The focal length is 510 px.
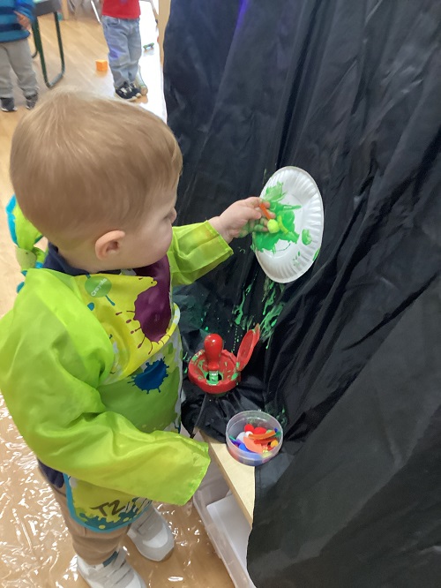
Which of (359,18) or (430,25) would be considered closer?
(430,25)

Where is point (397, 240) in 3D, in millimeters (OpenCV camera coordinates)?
(200, -60, 581)

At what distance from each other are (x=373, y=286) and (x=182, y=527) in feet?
2.28

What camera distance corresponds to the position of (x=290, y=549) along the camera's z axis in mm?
675

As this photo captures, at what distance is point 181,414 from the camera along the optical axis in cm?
90

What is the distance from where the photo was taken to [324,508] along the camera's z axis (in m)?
0.62

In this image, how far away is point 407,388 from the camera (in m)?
0.51

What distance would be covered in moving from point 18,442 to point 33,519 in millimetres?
189

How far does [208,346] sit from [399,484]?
1.43 ft

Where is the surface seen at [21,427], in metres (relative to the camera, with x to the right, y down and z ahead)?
(-0.24, 0.16, 0.61)

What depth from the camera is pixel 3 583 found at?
942mm

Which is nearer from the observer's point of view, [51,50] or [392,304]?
[392,304]

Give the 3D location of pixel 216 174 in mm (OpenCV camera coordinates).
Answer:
(-7, -222, 954)

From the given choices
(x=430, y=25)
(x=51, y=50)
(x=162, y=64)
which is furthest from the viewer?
(x=51, y=50)

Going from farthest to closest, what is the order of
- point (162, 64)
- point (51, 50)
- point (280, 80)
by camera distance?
point (51, 50) → point (162, 64) → point (280, 80)

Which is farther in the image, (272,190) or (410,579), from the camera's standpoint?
(272,190)

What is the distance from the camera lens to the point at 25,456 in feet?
3.73

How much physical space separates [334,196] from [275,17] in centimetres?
31

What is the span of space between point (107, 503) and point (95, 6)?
12.7 ft

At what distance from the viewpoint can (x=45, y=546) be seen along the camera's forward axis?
1.00 meters

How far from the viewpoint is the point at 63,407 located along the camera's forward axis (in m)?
0.58

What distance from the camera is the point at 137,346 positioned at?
0.67 meters

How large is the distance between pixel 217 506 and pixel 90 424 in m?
0.45
